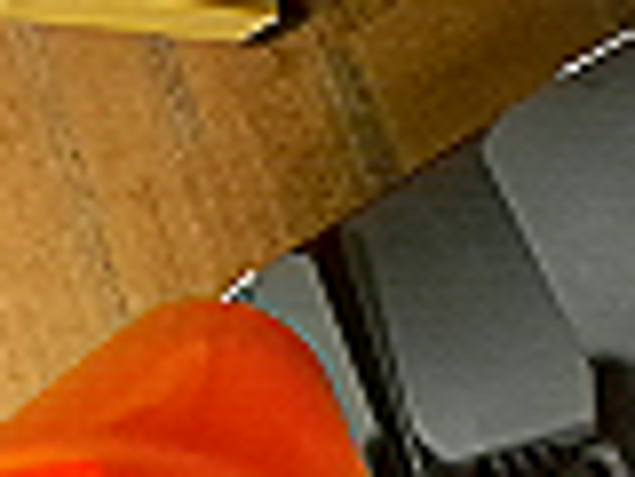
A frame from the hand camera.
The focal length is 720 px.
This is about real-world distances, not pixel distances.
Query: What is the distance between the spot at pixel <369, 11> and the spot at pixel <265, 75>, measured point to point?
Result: ~18.7 cm
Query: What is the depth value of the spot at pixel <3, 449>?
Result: ~10.1 cm
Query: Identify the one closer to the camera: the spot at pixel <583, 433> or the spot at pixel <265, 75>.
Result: The spot at pixel <583, 433>
